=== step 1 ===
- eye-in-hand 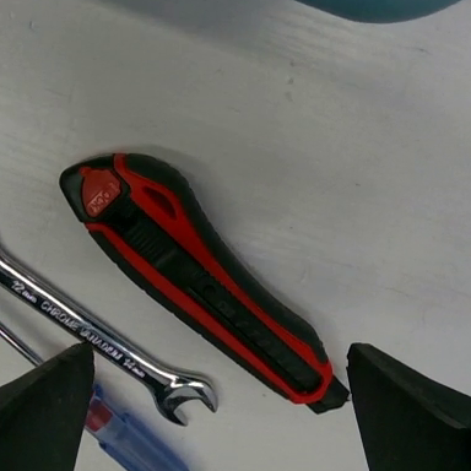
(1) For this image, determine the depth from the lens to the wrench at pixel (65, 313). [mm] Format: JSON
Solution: {"result_mm": 203}
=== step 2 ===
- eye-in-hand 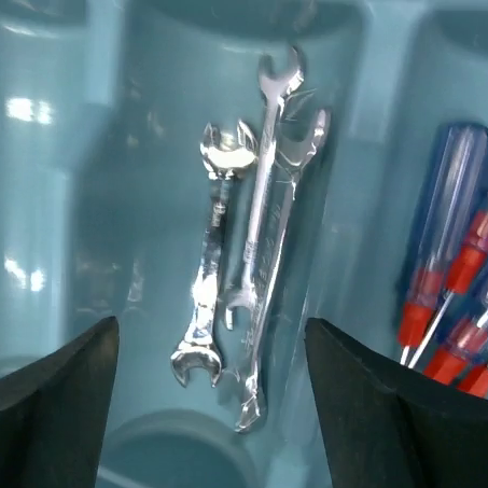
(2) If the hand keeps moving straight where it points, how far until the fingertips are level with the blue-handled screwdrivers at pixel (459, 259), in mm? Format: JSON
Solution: {"result_mm": 47}
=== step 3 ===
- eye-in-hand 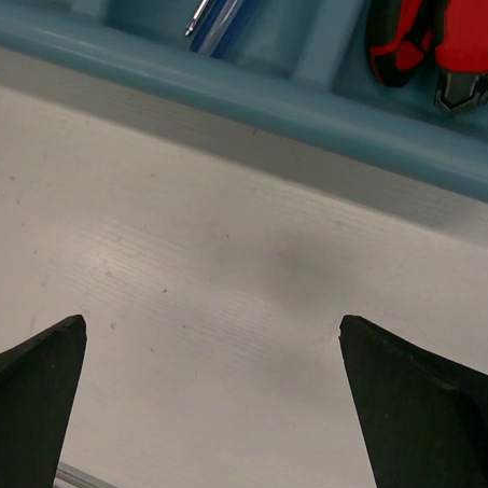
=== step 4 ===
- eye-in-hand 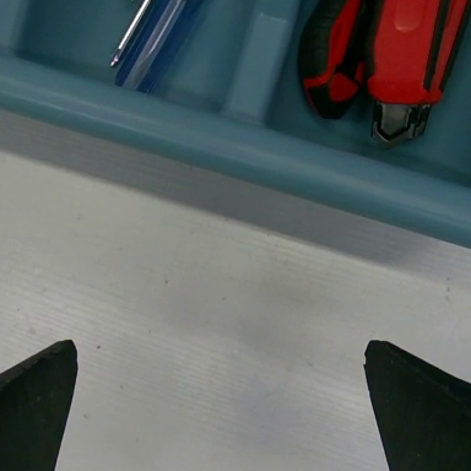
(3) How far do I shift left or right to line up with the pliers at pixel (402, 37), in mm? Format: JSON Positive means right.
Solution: {"right_mm": 84}
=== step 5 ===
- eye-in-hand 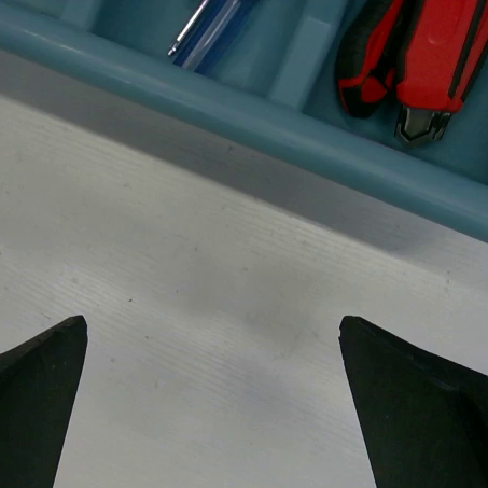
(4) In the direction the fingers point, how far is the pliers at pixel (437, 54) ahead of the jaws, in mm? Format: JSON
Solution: {"result_mm": 134}
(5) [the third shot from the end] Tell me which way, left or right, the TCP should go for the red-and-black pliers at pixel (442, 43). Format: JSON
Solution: {"result": "right"}
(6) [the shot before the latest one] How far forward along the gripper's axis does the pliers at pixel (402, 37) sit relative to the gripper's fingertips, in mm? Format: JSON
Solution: {"result_mm": 142}
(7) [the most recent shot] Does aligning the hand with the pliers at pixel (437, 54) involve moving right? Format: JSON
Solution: {"result": true}
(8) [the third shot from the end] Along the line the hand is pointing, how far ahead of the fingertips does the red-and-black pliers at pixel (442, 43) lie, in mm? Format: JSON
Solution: {"result_mm": 126}
